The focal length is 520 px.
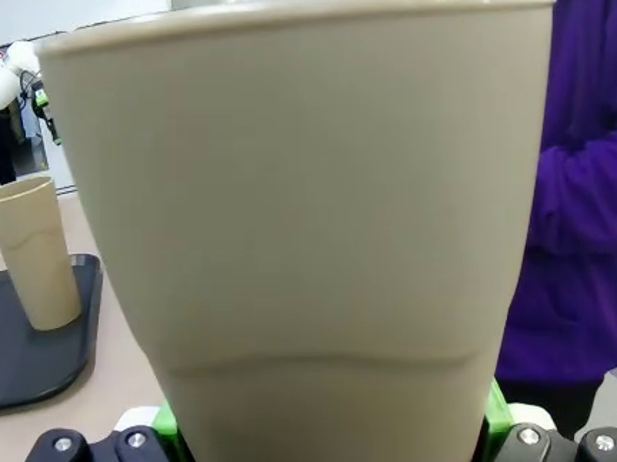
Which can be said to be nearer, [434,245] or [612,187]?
[434,245]

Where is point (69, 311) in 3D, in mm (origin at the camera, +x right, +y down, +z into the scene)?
(-266, 90, 530)

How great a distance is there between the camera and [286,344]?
2.99 inches

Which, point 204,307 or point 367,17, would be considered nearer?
point 367,17

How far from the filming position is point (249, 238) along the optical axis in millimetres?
67

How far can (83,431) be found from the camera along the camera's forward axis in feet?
1.203

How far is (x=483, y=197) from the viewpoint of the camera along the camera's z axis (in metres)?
0.067

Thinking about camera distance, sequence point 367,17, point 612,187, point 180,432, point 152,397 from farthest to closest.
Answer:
point 612,187, point 152,397, point 180,432, point 367,17

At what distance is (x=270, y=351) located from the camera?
77 millimetres

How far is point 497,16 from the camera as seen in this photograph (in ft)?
0.185

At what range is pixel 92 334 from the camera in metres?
0.491

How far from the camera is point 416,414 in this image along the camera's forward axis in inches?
3.31

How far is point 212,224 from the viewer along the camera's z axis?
67 millimetres

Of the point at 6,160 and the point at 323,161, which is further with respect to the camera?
the point at 6,160

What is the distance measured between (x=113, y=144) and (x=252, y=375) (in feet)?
0.136

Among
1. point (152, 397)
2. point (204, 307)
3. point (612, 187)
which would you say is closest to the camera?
point (204, 307)

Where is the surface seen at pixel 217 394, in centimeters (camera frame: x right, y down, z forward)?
(-1.6, 2.8, 8.5)

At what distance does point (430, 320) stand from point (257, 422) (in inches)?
1.41

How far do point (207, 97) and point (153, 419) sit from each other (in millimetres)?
80

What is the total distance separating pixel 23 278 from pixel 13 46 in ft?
2.641

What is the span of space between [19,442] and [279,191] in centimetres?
41.3

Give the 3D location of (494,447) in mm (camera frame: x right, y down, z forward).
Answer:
(40, 47, 101)
